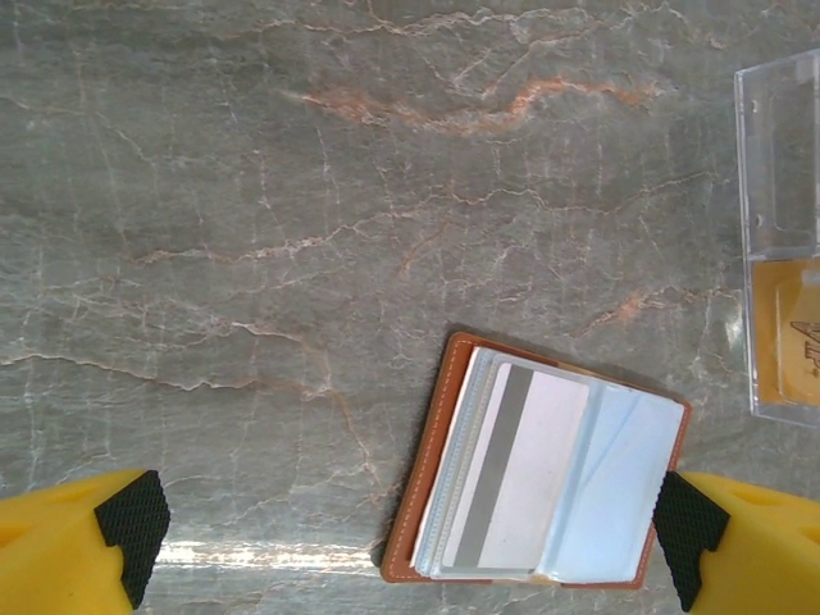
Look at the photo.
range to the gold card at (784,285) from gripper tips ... 11.0 in.
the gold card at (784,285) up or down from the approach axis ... Down.
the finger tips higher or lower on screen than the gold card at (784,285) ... Lower.
